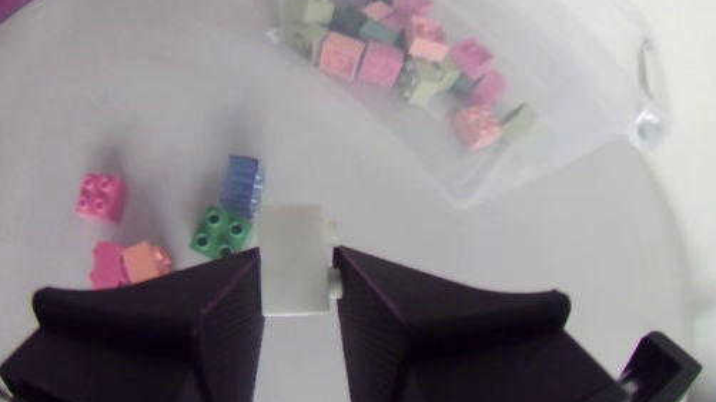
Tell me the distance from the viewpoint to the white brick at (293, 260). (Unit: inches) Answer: Looks like 3.9 in.
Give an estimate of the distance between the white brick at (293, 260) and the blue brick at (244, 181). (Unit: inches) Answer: Around 4.3 in.
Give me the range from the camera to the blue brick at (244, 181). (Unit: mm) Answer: Around 191 mm.
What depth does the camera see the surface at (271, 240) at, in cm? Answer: 9.9 cm or so.
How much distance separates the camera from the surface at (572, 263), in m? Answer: Roughly 0.265 m.
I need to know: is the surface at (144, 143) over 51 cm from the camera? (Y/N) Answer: N.
